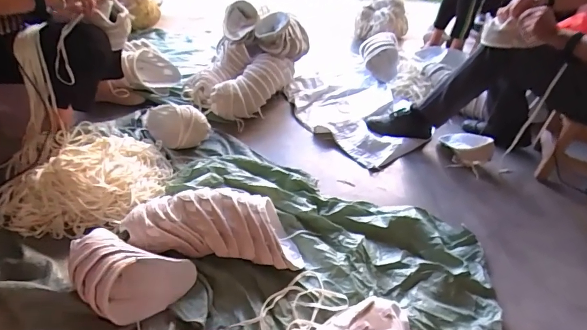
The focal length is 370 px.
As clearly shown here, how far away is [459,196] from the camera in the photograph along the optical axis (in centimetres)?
133.6

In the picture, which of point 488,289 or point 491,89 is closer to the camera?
point 488,289

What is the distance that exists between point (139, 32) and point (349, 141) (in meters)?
1.195

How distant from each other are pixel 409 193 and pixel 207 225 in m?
0.725

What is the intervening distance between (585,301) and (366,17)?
161.7 centimetres

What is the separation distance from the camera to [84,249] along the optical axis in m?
0.837

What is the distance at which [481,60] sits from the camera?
1272 mm

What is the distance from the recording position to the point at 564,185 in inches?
54.08

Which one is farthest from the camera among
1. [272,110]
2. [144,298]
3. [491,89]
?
[272,110]

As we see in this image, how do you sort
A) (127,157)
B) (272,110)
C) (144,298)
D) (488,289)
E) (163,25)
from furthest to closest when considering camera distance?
(163,25), (272,110), (127,157), (488,289), (144,298)

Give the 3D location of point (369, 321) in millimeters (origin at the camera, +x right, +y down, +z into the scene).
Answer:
(157, 324, 773)

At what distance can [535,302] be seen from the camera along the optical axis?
41.13 inches

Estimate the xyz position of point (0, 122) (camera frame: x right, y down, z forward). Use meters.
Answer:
(-0.922, -0.132, 1.176)

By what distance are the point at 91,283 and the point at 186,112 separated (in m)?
0.663

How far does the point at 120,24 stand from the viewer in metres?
1.116

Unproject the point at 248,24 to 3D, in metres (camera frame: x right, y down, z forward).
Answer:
(-0.192, -0.600, 1.601)

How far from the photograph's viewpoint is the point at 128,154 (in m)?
1.191

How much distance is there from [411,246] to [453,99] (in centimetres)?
66.6

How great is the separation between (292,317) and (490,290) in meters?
0.546

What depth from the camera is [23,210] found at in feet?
3.215

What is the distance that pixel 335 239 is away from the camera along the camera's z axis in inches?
42.00

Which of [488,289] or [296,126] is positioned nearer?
[488,289]

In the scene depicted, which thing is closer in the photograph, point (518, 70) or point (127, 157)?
point (127, 157)
